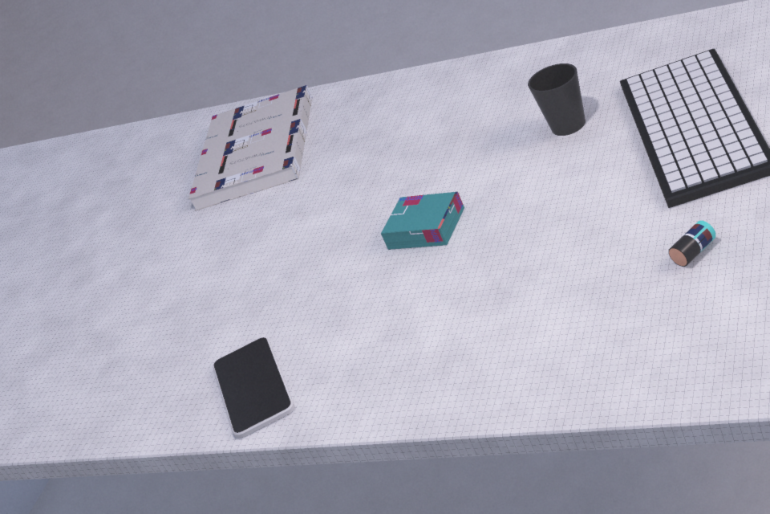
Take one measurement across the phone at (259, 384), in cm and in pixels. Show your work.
True size: about 7.6 cm
Edge pixels: (222, 399), (283, 375)
Apparent size = sqrt((283 - 222)^2 + (399 - 375)^2) = 66 px
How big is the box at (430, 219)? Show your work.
True size: about 9.2 cm
Edge pixels: (386, 223), (458, 217)
Apparent size = sqrt((458 - 386)^2 + (223 - 217)^2) = 72 px
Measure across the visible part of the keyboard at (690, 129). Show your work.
True size: about 13.0 cm
Edge pixels: (645, 147), (747, 107)
Apparent size = sqrt((747 - 645)^2 + (147 - 107)^2) = 110 px
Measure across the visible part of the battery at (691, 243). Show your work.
True size: about 5.5 cm
Edge pixels: (673, 261), (710, 226)
Apparent size = sqrt((710 - 673)^2 + (261 - 226)^2) = 51 px
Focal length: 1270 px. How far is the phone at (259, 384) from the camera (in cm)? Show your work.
Depth = focal length * true size / apparent size = 1270 * 7.6 / 66 = 146.2 cm
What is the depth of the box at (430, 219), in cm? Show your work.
Depth = focal length * true size / apparent size = 1270 * 9.2 / 72 = 162.3 cm
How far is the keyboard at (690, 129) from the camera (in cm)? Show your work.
Depth = focal length * true size / apparent size = 1270 * 13.0 / 110 = 150.1 cm
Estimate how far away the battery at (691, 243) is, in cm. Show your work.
Depth = focal length * true size / apparent size = 1270 * 5.5 / 51 = 137.0 cm
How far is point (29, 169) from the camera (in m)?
2.23
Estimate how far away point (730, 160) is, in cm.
147.2
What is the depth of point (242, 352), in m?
1.54
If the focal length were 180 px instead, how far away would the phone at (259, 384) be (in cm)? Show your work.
Depth = focal length * true size / apparent size = 180 * 7.6 / 66 = 20.7 cm
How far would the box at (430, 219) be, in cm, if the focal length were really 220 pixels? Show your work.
Depth = focal length * true size / apparent size = 220 * 9.2 / 72 = 28.1 cm
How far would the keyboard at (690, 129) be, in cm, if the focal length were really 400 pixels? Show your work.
Depth = focal length * true size / apparent size = 400 * 13.0 / 110 = 47.3 cm
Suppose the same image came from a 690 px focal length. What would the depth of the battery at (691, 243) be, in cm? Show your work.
Depth = focal length * true size / apparent size = 690 * 5.5 / 51 = 74.4 cm
